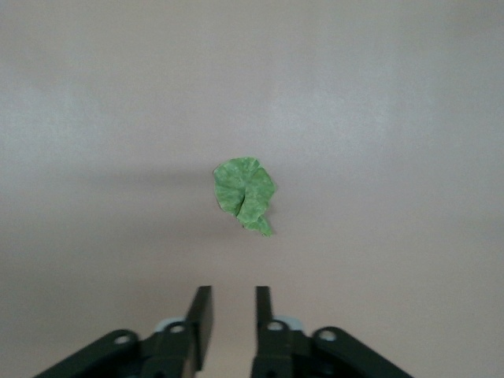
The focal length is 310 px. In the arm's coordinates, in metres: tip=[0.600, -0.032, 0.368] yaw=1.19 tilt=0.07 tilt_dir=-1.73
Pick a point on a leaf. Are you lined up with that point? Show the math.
Leaf: at (246, 188)
Going straight down, the gripper lands at: (259, 196)
Error right in the picture ~ -0.024 m
Error up in the picture ~ 0.014 m
Picture right, in the arm's axes = (cos(yaw), sin(yaw)) = (cos(1.19), sin(1.19)) = (0.372, 0.928)
Picture up, in the arm's axes = (-sin(yaw), cos(yaw)) = (-0.928, 0.372)
Move = error right * picture right + error up * picture up = -0.024 * (0.372, 0.928) + 0.014 * (-0.928, 0.372) = (-0.022, -0.017) m
Target = tip + move = (0.600, -0.032) + (-0.022, -0.017) = (0.578, -0.049) m
Length of the move = sqrt((-0.022)**2 + (-0.017)**2) = 0.028 m
Lined up (within 0.02 m)? 0.028 >= 0.02, so no
